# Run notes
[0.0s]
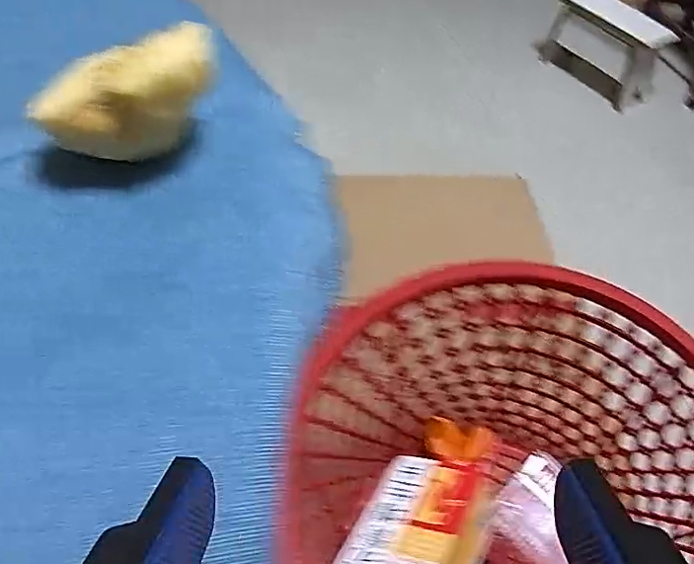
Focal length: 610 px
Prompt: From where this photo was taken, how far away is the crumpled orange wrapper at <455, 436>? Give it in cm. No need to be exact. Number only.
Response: 35

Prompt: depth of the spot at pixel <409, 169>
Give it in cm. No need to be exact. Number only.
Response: 121

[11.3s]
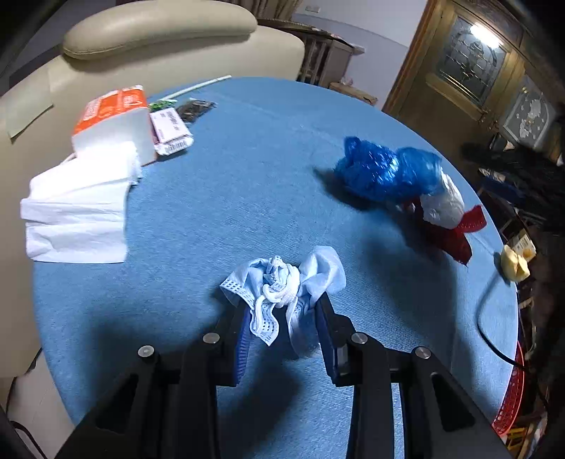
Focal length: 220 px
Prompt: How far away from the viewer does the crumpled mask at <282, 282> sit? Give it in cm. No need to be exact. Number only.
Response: 11

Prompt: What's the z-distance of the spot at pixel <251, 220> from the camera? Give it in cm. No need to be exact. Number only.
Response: 18

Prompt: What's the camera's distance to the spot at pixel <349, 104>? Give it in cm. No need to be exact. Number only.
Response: 49

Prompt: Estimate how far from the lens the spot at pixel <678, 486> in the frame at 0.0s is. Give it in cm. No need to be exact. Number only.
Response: 28

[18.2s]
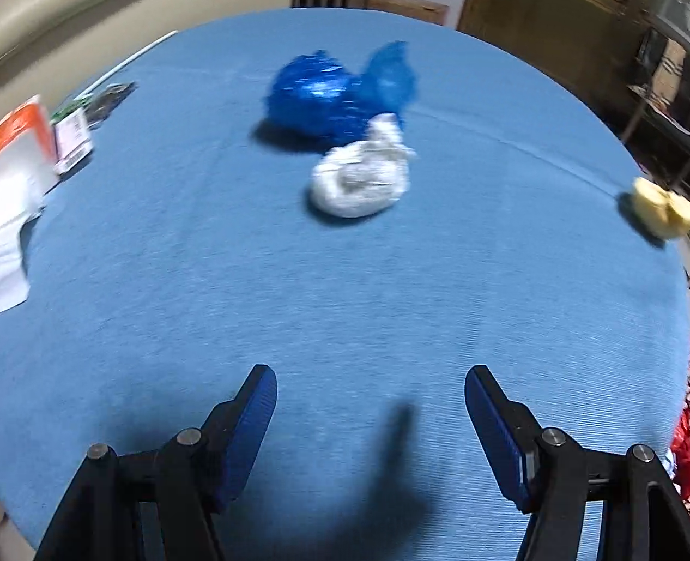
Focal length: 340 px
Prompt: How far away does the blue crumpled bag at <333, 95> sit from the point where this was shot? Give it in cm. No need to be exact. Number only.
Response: 20

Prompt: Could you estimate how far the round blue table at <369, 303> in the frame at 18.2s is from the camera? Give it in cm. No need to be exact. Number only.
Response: 18

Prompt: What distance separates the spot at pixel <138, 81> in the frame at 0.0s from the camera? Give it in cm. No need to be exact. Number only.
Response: 23

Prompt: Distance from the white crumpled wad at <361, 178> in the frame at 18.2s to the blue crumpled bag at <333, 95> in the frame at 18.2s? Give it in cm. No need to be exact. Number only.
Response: 8

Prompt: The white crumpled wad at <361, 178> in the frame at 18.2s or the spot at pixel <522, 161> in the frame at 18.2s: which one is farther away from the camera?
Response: spot at pixel <522, 161> in the frame at 18.2s

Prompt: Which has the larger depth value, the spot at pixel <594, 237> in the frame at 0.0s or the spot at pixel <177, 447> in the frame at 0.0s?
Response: spot at pixel <594, 237> in the frame at 0.0s

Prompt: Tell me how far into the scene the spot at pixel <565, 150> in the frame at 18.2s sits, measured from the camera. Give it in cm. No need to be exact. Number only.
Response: 29

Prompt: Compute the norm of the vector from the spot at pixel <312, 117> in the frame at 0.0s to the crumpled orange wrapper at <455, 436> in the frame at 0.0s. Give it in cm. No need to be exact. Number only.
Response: 107

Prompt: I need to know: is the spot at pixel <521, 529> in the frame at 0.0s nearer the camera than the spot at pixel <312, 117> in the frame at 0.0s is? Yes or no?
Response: yes

